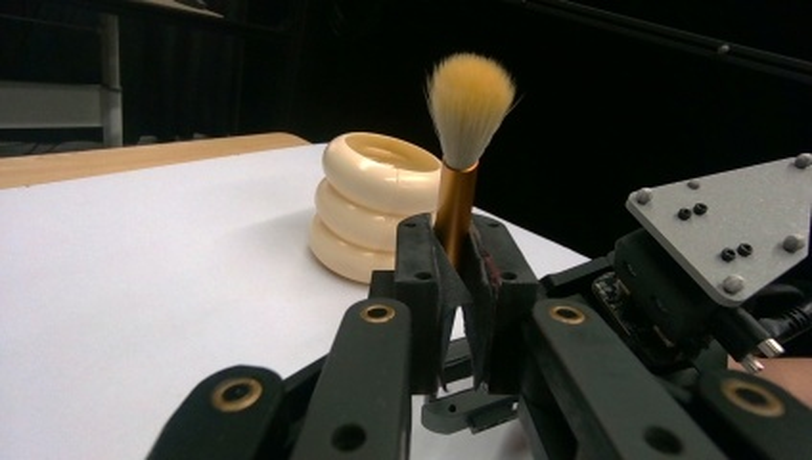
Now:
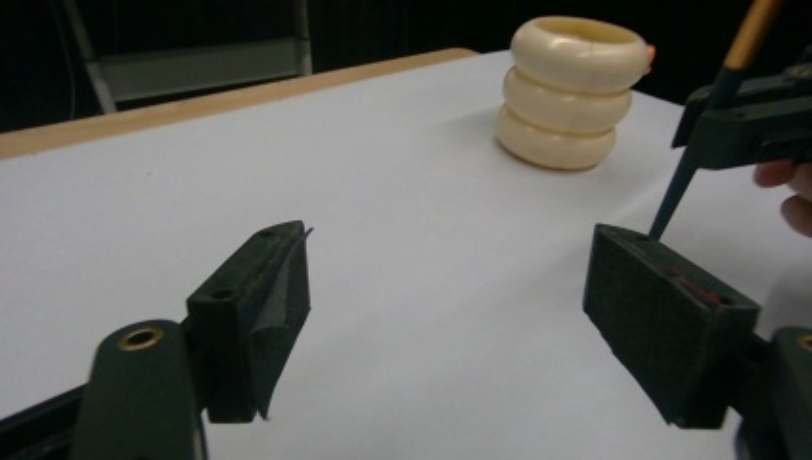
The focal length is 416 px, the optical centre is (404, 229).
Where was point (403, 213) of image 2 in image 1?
[182, 354]
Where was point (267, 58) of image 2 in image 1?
[59, 105]
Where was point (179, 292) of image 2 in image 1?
out of view
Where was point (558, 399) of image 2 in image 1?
out of view
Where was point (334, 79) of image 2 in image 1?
[127, 158]
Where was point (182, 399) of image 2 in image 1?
on the gripper
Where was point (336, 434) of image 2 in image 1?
out of view
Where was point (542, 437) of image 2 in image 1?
out of view
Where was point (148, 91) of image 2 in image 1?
out of view
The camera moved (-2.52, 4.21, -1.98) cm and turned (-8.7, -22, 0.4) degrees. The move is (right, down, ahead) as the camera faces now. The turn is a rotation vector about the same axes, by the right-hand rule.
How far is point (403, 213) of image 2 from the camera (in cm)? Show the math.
In image 1: (182, 354)
Lens distortion: small
Corrected for the turn = (182, 354) rotated by (8.7, 22, -0.4) degrees = (364, 278)
Shift in y = 278 - 213 = 65 px
Pixels from centre = 278 - 229 = 49 px
Depth = (focal length * move down - pixels from centre * move ahead) / shift = (416 * 4.21 - 49 * (-1.98)) / 65 = (1751.36 - (-97.02)) / 65 = 1848.38 / 65 = 28.4 cm
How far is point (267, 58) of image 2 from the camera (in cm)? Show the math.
In image 1: (59, 105)
Lens distortion: small
Corrected for the turn = (59, 105) rotated by (8.7, 22, -0.4) degrees = (261, 67)
Shift in y = 67 - 58 = 9 px, too small to triangulate
Estimated depth ~ 166.1 cm
